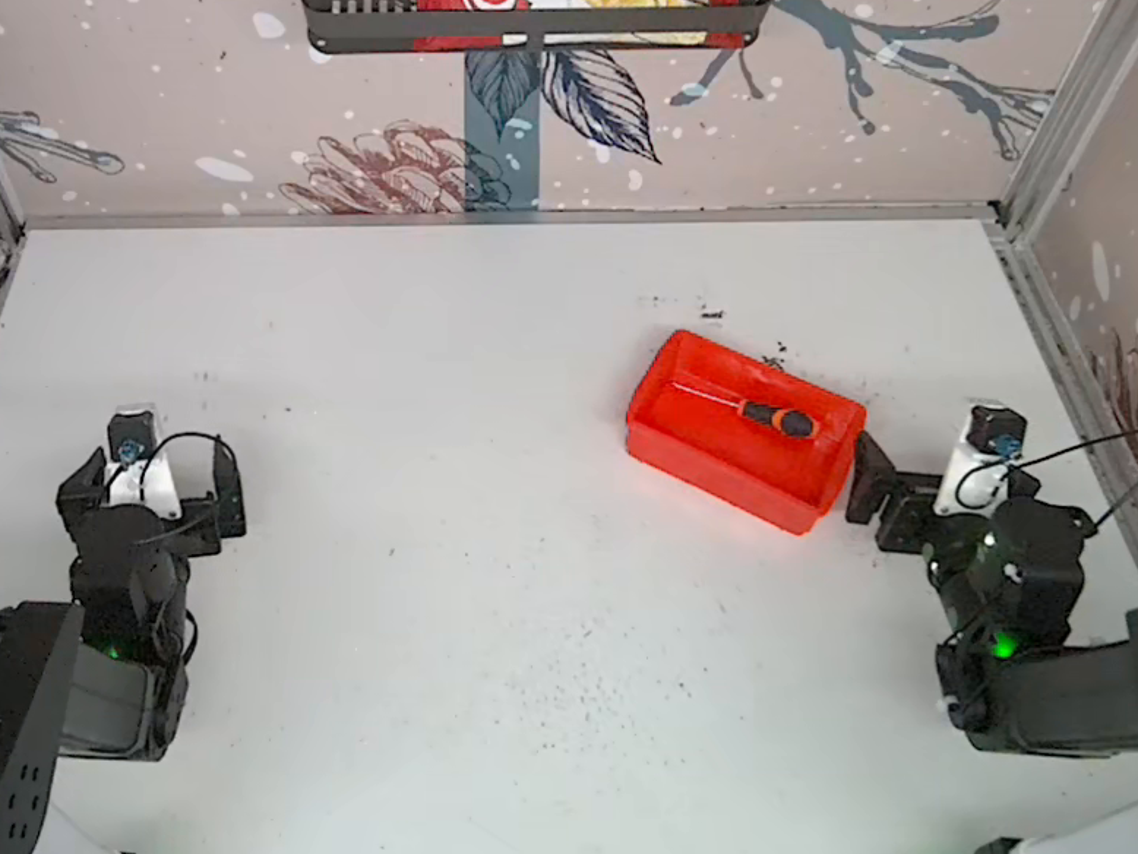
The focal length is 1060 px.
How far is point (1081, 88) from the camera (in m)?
1.115
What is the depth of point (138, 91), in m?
1.144
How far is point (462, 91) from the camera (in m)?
1.157
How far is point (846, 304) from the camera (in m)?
1.180
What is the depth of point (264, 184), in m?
1.252
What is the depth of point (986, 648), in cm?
73.0
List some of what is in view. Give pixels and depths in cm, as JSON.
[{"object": "orange black screwdriver", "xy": [794, 424], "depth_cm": 102.4}, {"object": "red plastic bin", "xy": [748, 433], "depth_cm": 104.6}]
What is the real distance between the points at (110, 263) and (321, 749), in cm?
61.7
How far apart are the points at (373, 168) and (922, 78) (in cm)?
61.0
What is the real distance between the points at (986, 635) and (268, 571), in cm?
58.1
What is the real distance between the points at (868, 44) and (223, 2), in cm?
66.6
